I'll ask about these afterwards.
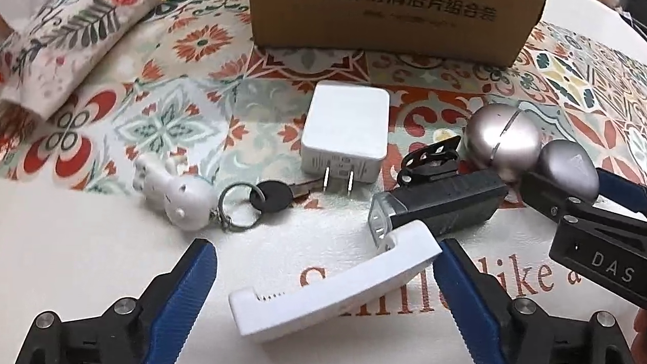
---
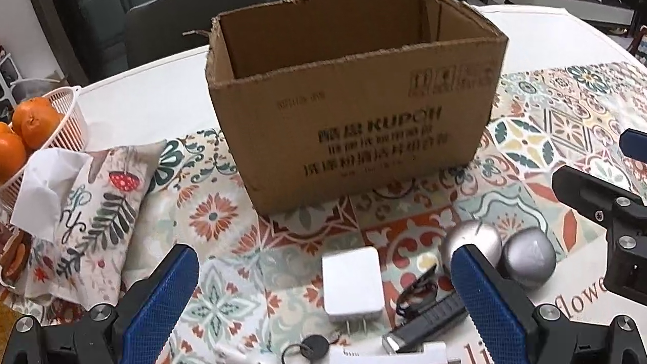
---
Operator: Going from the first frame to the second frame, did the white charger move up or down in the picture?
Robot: down
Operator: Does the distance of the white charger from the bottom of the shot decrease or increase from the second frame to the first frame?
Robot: increase
